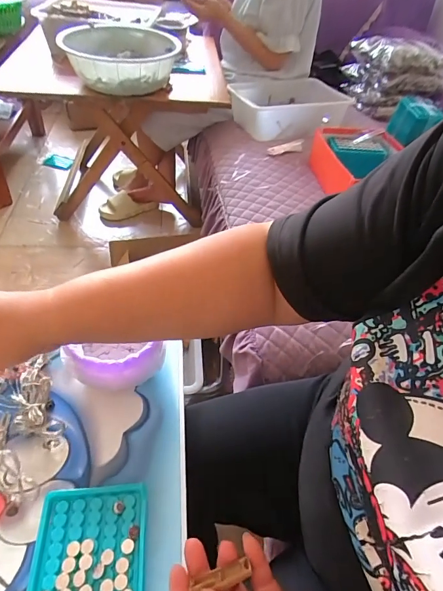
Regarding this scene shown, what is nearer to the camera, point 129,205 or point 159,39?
point 159,39

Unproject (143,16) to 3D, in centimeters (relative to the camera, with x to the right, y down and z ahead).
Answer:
(-28.4, -101.5, 133.3)

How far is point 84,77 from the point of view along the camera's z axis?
1.02 meters

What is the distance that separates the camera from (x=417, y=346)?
0.25 m

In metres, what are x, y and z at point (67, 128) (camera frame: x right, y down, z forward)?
(-0.829, -0.904, 1.981)

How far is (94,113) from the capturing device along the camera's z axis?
1210 mm

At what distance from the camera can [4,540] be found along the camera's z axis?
1.130 feet

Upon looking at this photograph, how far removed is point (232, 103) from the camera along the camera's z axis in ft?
3.66

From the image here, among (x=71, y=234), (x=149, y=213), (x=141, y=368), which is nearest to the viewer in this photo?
(x=141, y=368)

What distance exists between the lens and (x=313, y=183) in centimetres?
94.2

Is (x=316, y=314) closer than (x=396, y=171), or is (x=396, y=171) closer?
(x=396, y=171)

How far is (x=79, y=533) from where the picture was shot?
33.9 cm

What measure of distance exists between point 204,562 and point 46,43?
1.53 m

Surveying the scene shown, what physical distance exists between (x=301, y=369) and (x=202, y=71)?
1.14m

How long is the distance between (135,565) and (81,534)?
0.187 feet

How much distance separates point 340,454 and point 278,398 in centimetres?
18.9

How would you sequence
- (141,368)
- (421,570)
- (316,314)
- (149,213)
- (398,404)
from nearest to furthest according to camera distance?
(421,570) < (398,404) < (316,314) < (141,368) < (149,213)

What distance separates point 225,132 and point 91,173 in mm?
520

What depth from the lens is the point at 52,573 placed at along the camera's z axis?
317 millimetres

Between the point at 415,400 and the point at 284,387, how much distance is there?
0.29 metres

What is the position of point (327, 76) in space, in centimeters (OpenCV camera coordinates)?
(41.7, -86.4, 144.7)

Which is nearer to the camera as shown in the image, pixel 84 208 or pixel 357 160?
pixel 357 160

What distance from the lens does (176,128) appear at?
4.191ft
